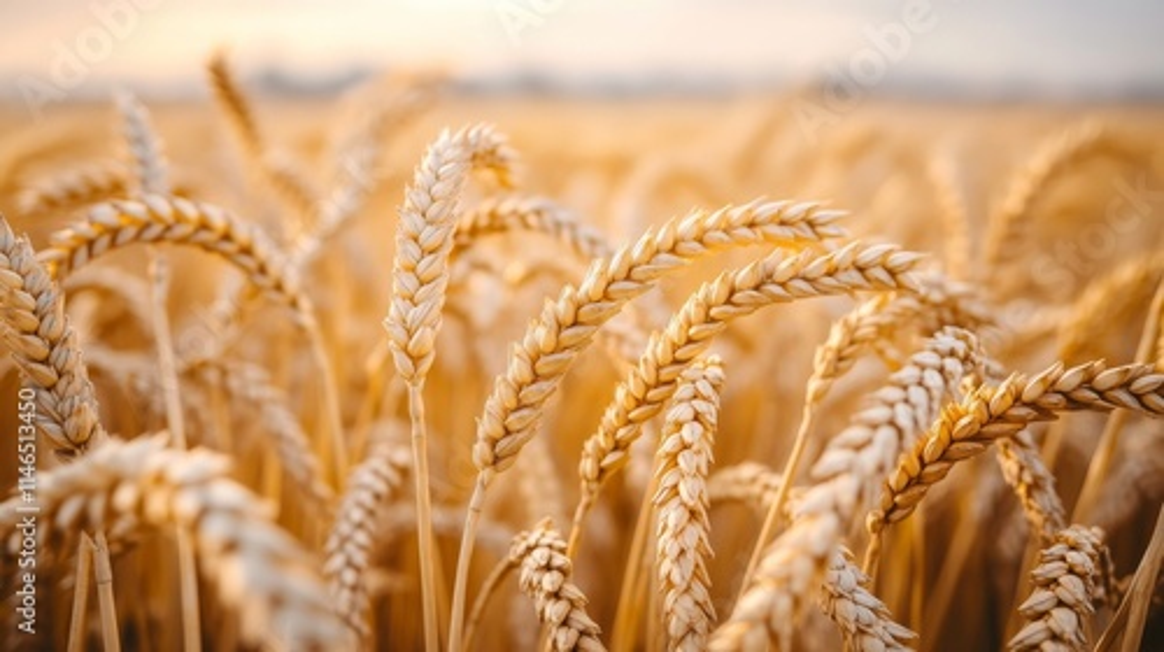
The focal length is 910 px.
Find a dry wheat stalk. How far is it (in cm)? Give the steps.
Position in the image: (597, 310)
Endpoints: (452, 613), (806, 203)
Size in pixels = sqrt((806 - 452)^2 + (613 - 203)^2) = 542 px
Physical size ≈ 12.5 cm
Distance from the camera = focal length * physical size / size in pixels = 910 * 12.5 / 542 = 21.0 cm
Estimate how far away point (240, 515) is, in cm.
13.8
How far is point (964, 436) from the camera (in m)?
0.209
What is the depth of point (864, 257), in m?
0.204
